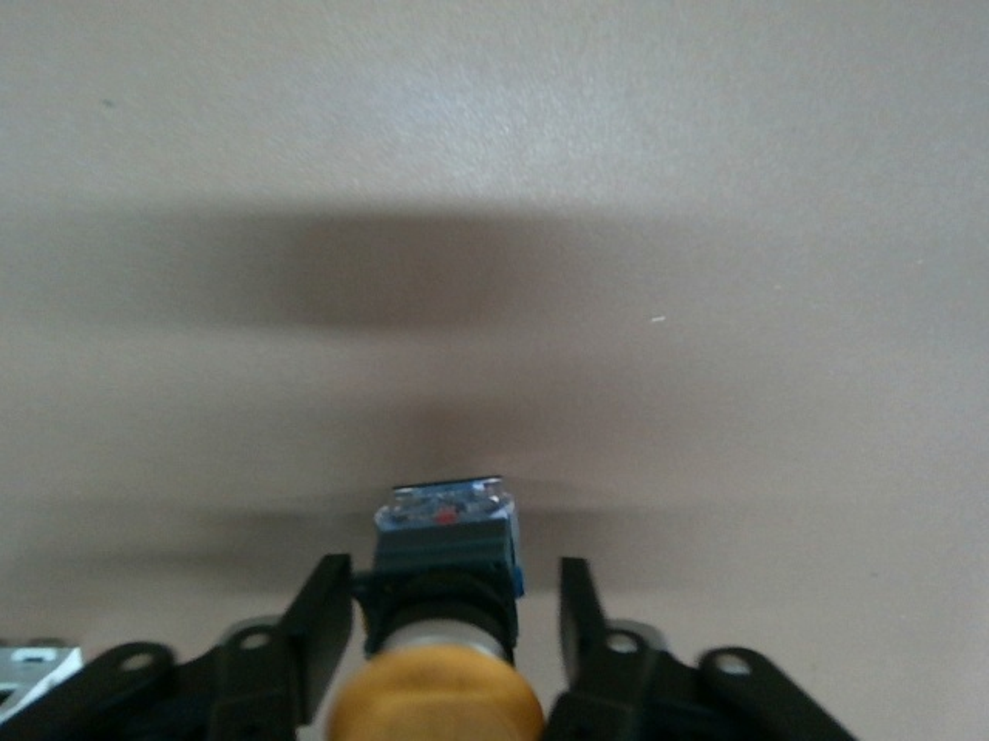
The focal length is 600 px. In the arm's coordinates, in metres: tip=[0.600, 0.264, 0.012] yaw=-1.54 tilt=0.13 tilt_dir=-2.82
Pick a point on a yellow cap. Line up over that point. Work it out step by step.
Yellow cap: pixel (427, 693)
Going straight down, the gripper lands at: (459, 562)
Error right in the image ≈ -0.003 m
Error up in the image ≈ 0.022 m, after correcting for the viewing angle (in raw pixels, the point is below the landing spot)
Image right, in the arm's axes = (cos(yaw), sin(yaw)) = (cos(-1.54), sin(-1.54)) = (0.031, -1.000)
Image up, in the arm's axes = (-sin(yaw), cos(yaw)) = (1.000, 0.031)
Move = error right × image right + error up × image up = -0.003 × (0.031, -1.000) + 0.022 × (1.000, 0.031) = (0.022, 0.004) m
Goal = tip + move = (0.600, 0.264) + (0.022, 0.004) = (0.622, 0.268) m
Length of the move = √(0.022² + 0.004²) = 0.022 m
Lined up before moving (within 0.02 m)? 0.022 ≥ 0.02, so no
